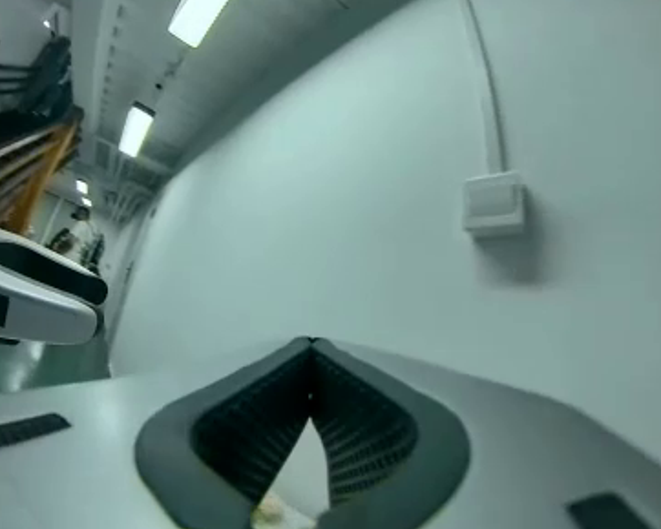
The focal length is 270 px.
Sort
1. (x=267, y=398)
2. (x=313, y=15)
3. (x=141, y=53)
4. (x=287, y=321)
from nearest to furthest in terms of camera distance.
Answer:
1. (x=267, y=398)
2. (x=287, y=321)
3. (x=313, y=15)
4. (x=141, y=53)

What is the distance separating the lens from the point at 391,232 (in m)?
0.534

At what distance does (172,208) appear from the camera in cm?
207.9

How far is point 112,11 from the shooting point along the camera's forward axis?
923 mm

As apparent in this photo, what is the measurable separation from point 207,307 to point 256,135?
2.801 feet

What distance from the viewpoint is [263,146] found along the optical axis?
112.1cm

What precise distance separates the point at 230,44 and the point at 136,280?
229.0cm

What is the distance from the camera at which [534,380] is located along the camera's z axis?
0.312 meters

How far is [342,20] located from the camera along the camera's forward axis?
39.37 inches

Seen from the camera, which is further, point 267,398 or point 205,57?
point 205,57

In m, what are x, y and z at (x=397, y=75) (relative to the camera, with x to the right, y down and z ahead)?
(0.196, -0.514, 0.637)

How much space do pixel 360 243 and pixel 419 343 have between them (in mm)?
239

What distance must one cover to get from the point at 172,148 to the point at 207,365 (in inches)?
99.44

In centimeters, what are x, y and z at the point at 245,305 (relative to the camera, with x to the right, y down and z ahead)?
(-26.2, 13.3, 84.0)

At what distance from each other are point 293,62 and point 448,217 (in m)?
1.375

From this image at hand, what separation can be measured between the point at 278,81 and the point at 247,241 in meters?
1.019

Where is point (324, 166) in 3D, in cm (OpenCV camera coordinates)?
(-1.7, -28.2, 75.8)

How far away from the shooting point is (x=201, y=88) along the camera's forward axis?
1599mm

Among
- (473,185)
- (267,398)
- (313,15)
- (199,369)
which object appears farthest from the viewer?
(313,15)

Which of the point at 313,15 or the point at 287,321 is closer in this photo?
the point at 287,321

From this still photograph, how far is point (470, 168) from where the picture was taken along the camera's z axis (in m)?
0.442

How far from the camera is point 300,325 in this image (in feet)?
2.112
